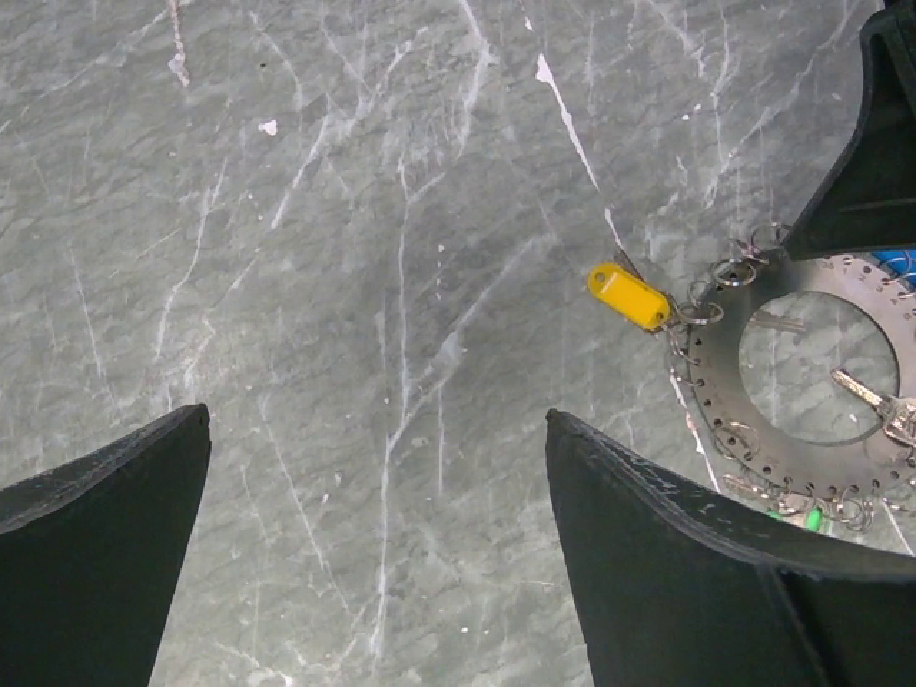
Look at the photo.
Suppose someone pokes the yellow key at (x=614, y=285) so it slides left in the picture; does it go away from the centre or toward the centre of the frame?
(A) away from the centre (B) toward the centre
(B) toward the centre
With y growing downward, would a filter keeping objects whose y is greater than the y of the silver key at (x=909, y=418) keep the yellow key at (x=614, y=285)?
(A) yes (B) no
(B) no
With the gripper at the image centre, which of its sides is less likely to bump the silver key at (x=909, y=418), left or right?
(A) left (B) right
(A) left
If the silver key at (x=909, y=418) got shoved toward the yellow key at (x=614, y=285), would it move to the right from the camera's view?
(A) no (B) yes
(A) no
